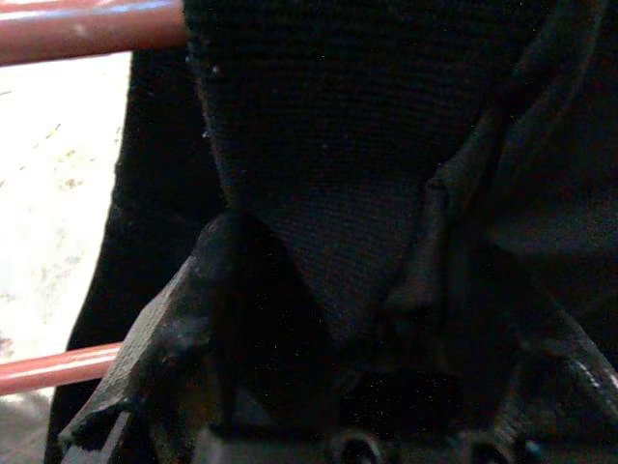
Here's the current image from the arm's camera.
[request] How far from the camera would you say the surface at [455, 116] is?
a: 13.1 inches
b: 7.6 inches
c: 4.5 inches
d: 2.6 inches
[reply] d: 2.6 inches
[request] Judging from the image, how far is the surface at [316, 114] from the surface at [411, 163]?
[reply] 0.9 inches
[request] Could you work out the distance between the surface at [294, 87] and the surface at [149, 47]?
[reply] 1.1 inches
